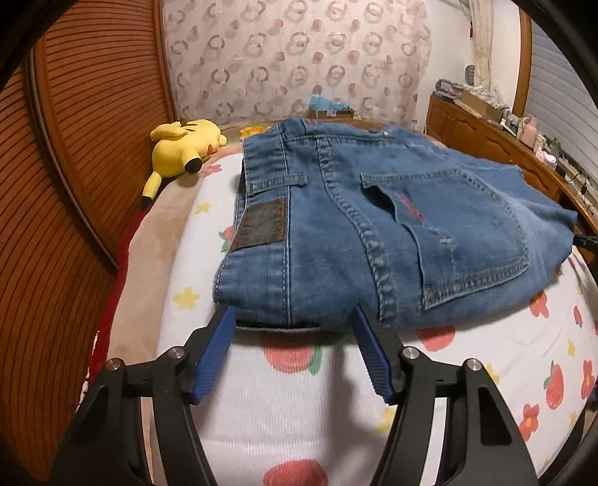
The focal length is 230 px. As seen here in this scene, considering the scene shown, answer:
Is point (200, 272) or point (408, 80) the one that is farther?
point (408, 80)

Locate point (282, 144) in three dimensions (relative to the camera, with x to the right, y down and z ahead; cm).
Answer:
(-1.0, -10.3, 20.8)

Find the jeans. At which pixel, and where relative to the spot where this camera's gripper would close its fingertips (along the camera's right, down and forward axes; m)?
(374, 224), offset (0.051, -0.051, 0.008)

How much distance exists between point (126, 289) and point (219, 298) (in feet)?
1.452

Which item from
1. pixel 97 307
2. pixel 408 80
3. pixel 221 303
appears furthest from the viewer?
pixel 408 80

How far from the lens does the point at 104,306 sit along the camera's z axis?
480 millimetres

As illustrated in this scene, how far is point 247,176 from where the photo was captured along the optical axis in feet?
0.693

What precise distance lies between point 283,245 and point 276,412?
0.313 ft

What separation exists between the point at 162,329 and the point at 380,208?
17.8 cm

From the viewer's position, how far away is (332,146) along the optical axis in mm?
208

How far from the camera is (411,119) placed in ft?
5.467

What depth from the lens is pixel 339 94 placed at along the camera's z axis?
5.135 ft

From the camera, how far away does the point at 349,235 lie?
13.4 cm

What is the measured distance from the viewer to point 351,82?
4.869 ft

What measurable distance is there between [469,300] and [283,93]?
76.27 inches

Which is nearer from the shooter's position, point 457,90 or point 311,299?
point 311,299

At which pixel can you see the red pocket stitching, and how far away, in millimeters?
[409, 206], 159 millimeters

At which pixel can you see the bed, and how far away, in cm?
(262, 411), 10.0 cm

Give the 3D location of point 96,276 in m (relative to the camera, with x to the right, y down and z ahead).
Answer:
(-0.541, 0.069, 0.466)

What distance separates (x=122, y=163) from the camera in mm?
534
